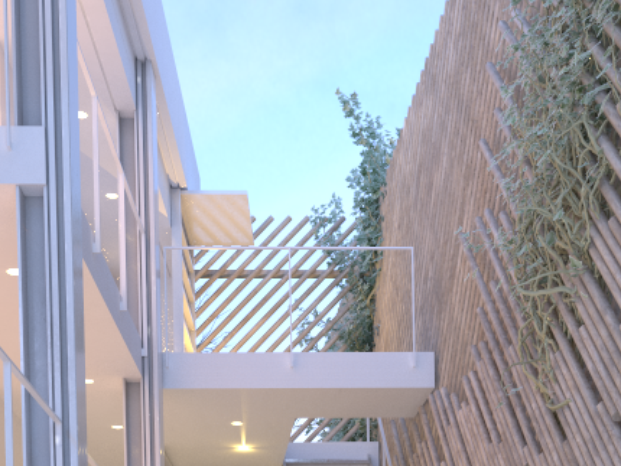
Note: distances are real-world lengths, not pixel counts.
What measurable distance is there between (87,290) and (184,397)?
136cm

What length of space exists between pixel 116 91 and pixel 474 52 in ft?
5.10

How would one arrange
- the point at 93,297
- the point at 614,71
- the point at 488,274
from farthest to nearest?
the point at 488,274 > the point at 93,297 > the point at 614,71

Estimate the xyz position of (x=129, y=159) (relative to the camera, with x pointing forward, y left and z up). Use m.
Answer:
(6.03, 0.81, 0.28)

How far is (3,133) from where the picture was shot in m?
3.92

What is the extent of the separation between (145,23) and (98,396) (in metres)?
1.53

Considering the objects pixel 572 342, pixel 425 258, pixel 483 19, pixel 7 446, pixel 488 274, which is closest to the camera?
pixel 7 446

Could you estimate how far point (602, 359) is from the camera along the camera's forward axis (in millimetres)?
3376

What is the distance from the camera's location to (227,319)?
7869 mm

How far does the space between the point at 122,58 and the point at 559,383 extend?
2.71 metres

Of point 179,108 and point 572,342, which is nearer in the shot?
point 572,342

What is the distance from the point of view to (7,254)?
4331 millimetres

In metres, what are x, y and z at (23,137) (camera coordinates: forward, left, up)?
(3.92, 0.82, 0.24)

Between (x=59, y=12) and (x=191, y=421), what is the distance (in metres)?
2.65

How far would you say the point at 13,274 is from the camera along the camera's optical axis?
4477mm

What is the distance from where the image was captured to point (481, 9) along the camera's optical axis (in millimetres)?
5388

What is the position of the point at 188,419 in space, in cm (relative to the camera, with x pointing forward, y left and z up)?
(622, 62, -87)

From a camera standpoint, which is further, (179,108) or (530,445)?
(179,108)

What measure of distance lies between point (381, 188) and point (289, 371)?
2192 millimetres

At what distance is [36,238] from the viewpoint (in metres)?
3.89

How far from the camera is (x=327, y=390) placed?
5.77 m

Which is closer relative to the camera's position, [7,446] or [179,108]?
[7,446]

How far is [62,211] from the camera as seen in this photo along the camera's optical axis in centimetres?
387
